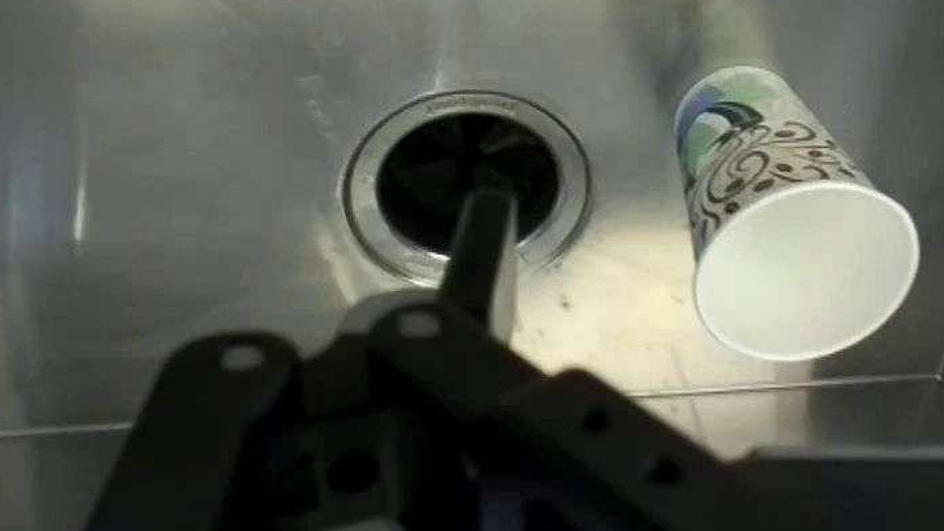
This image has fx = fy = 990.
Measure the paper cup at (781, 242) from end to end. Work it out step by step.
Actual size ≈ 12.1 cm
Edge pixels: (675, 129), (869, 335)
Apparent size = √((869 - 675)² + (335 - 129)²) = 283 px
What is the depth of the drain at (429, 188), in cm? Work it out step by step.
Actual size ≈ 11.6 cm
Edge pixels: (345, 202), (585, 164)
Apparent size = √((585 - 345)² + (202 - 164)²) = 243 px
Distance = focal length · actual size / apparent size = 990 · 11.6 / 243 = 47.3 cm
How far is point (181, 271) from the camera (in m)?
0.477
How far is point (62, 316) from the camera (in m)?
0.478
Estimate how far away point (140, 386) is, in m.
0.510
